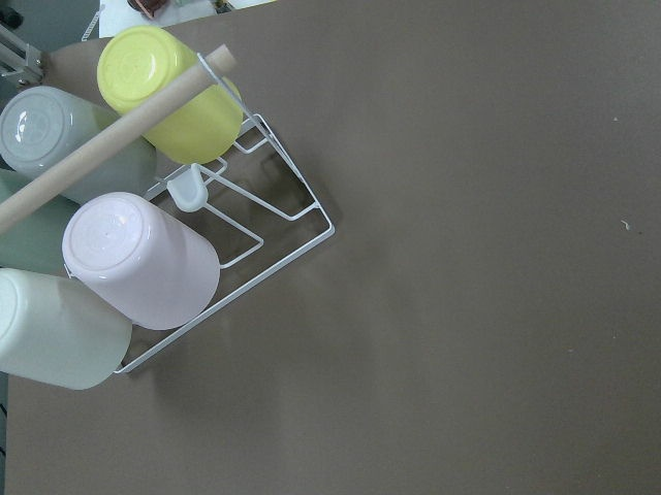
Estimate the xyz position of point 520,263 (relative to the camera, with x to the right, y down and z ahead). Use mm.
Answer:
(147, 10, 373)

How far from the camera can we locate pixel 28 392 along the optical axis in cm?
43.5

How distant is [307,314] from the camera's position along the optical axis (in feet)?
1.309

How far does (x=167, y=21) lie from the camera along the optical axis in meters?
0.610

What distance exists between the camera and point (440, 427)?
362mm

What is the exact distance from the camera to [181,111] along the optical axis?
0.993 feet

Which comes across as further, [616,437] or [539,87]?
[539,87]

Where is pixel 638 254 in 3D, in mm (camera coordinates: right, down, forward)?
(230, 3, 358)

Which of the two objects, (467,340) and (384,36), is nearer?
(467,340)

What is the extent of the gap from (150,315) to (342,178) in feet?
0.643

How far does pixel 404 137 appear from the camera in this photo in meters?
0.412

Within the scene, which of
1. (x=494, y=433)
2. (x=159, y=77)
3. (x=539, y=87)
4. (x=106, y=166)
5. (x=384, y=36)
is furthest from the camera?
(x=384, y=36)

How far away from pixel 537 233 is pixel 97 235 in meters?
0.310

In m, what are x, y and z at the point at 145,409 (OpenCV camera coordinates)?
(-0.159, 0.137, 0.410)

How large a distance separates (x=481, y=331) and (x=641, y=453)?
134 millimetres

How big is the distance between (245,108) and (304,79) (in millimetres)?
159

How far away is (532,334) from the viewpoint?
362 mm

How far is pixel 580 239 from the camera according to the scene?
36.8 centimetres

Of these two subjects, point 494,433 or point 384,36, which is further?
point 384,36

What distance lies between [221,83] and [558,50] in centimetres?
29.4

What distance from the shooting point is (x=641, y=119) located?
37.6cm

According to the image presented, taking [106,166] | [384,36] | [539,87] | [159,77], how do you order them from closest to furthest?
[159,77]
[106,166]
[539,87]
[384,36]

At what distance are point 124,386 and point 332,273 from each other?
20.7 cm
